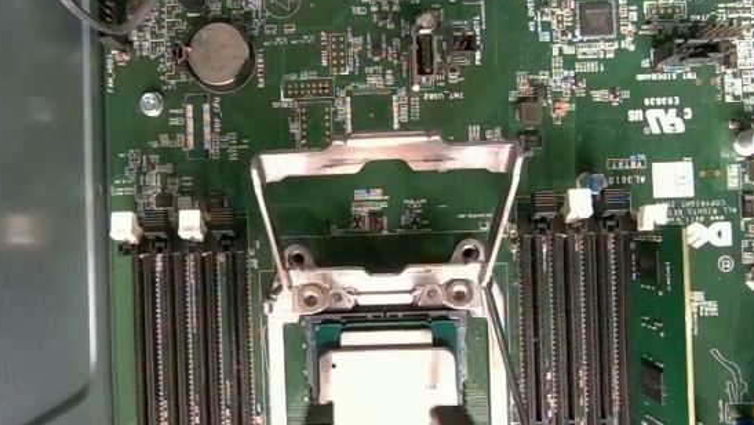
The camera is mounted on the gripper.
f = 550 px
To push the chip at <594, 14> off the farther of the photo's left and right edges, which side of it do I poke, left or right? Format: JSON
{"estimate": "right"}

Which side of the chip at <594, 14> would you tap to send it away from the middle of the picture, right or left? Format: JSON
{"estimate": "left"}

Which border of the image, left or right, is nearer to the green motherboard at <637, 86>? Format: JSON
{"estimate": "right"}

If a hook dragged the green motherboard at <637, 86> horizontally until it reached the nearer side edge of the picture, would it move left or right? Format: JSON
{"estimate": "right"}

